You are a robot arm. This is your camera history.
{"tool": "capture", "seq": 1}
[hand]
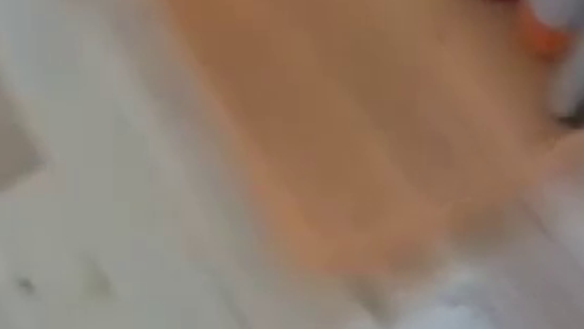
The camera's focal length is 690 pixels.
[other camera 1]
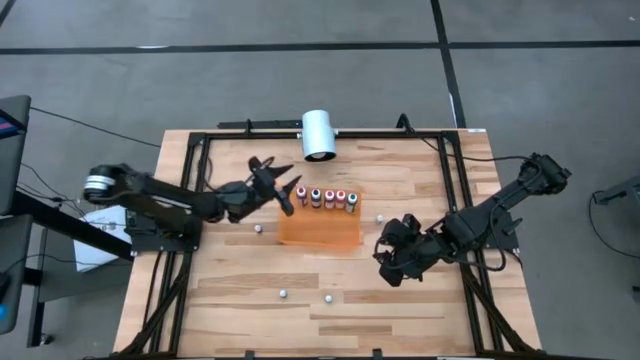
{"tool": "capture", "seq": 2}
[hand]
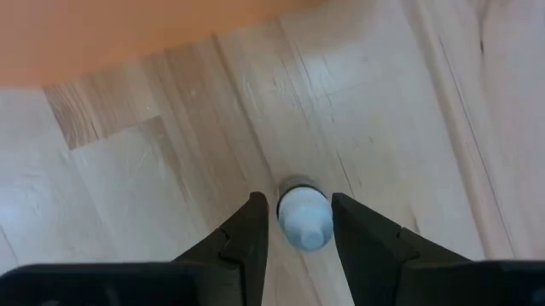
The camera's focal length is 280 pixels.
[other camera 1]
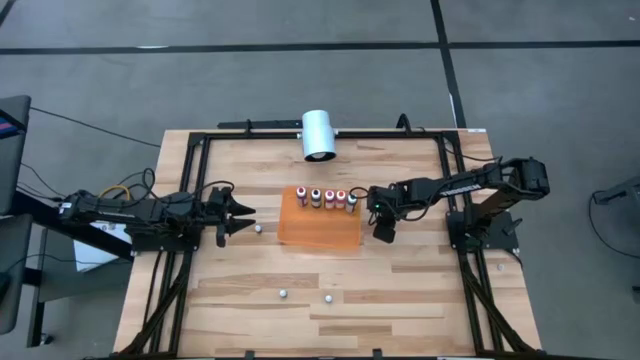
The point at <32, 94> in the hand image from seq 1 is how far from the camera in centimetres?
32.8cm
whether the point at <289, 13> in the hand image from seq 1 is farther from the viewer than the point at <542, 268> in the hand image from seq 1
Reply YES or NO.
YES
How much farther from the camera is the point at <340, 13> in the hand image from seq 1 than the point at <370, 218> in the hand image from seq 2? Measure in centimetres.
26.0cm
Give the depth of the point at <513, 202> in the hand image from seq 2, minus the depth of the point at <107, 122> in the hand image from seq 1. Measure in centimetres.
-20.4cm
